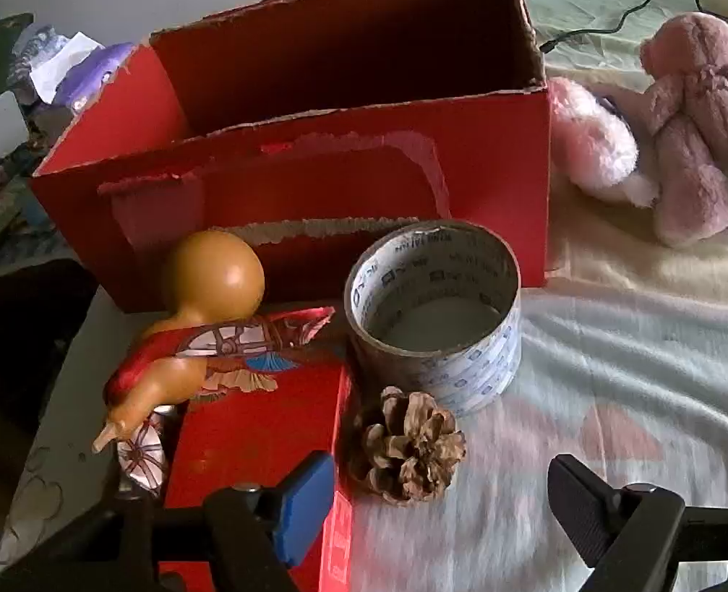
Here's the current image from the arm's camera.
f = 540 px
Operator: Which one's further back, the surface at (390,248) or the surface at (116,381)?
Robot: the surface at (390,248)
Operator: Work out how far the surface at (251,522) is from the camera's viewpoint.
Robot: approximately 7.9 centimeters
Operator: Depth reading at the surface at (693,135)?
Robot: approximately 25.2 centimeters
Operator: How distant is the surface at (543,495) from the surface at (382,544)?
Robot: approximately 7.8 centimeters
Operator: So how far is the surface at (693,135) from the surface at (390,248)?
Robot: approximately 18.3 centimeters
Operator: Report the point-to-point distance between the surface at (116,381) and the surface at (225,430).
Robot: approximately 5.5 centimeters
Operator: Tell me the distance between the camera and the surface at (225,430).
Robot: approximately 23.5 centimeters
